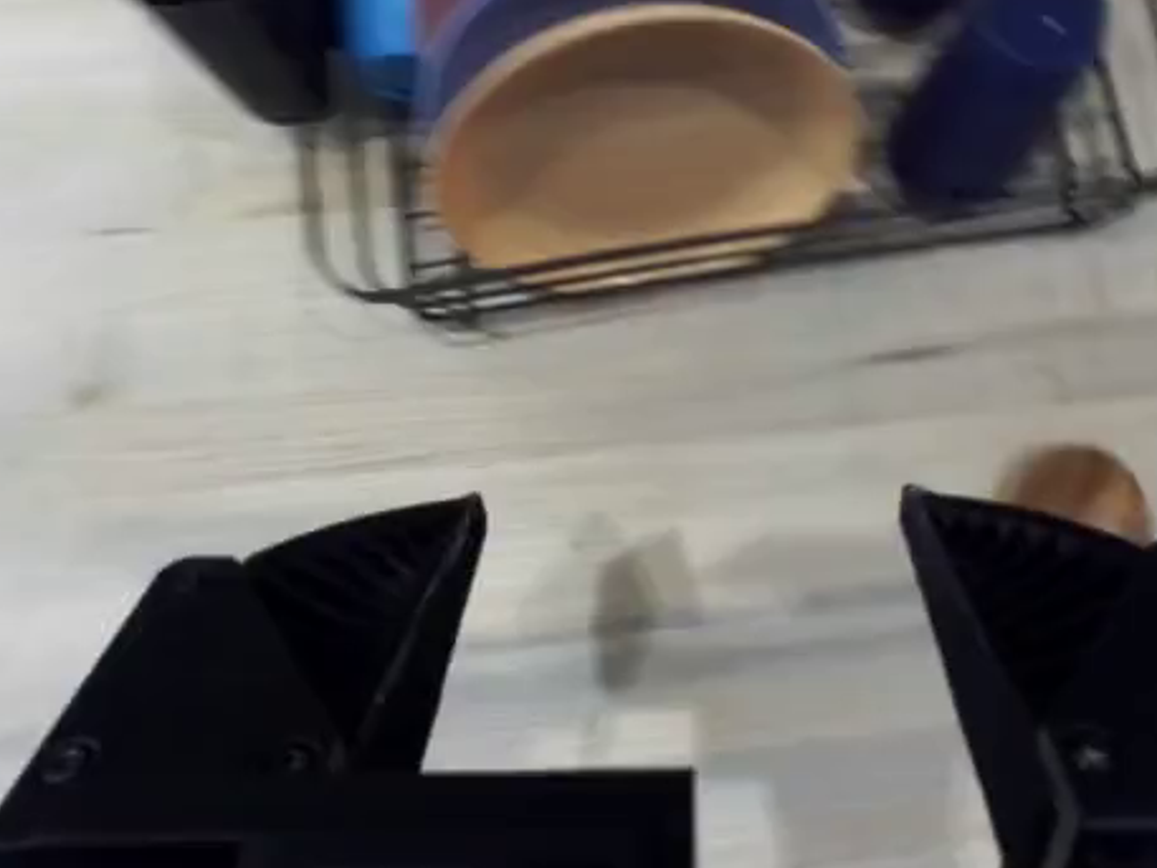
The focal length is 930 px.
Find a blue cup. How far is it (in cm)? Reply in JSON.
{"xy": [975, 120], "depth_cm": 39.4}
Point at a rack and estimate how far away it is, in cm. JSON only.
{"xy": [1120, 153], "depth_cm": 48.7}
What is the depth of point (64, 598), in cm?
43.3
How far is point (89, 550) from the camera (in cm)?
43.8
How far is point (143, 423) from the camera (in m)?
0.450
